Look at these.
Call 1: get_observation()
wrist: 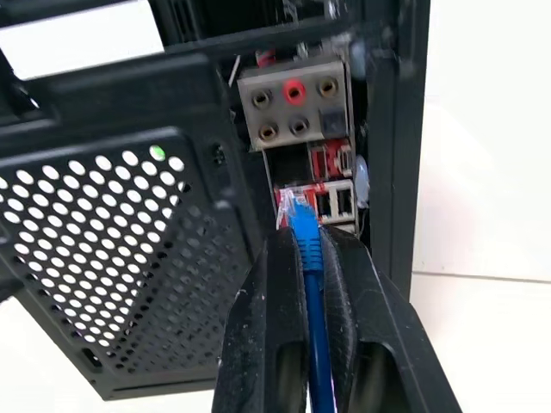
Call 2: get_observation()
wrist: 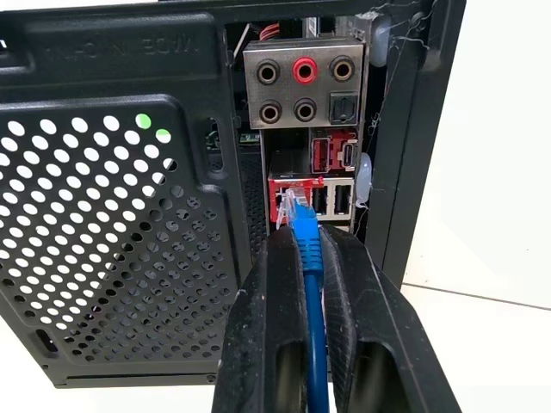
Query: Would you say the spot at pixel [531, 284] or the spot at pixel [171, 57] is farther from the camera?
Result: When the spot at pixel [531, 284] and the spot at pixel [171, 57] are compared by camera distance, the farther is the spot at pixel [531, 284].
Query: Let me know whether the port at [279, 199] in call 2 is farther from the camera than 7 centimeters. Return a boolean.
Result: True
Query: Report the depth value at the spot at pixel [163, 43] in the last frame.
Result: The distance between the camera and the spot at pixel [163, 43] in the last frame comes out to 9.7 centimeters.
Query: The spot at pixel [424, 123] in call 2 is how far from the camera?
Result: The estimated depth of the spot at pixel [424, 123] in call 2 from the camera is 11.0 centimeters.
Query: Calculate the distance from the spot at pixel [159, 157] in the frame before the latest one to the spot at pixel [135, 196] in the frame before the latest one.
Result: Measured in 3D, the distance from the spot at pixel [159, 157] in the frame before the latest one to the spot at pixel [135, 196] in the frame before the latest one is 2.1 centimeters.
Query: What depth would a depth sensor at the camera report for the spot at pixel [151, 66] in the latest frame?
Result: Measured from the camera, the spot at pixel [151, 66] in the latest frame is 10.0 centimeters away.
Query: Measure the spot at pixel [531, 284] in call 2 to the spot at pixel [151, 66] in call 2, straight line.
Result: The estimated distance from the spot at pixel [151, 66] in call 2 to the spot at pixel [531, 284] in call 2 is 27.5 centimeters.
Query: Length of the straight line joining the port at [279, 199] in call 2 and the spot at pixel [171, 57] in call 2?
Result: The distance of the port at [279, 199] in call 2 from the spot at pixel [171, 57] in call 2 is about 6.1 centimeters.
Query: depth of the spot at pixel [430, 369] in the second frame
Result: Measured from the camera, the spot at pixel [430, 369] in the second frame is 5.5 centimeters away.
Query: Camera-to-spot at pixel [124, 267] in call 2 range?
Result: The spot at pixel [124, 267] in call 2 has a depth from the camera of 14.7 centimeters.
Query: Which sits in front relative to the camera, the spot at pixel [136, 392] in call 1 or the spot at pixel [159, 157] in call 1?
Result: Between the spot at pixel [136, 392] in call 1 and the spot at pixel [159, 157] in call 1, the lens is nearest to the spot at pixel [159, 157] in call 1.
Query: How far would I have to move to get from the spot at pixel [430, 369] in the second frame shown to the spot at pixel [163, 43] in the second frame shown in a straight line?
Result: Measured in 3D, the distance from the spot at pixel [430, 369] in the second frame shown to the spot at pixel [163, 43] in the second frame shown is 10.2 centimeters.
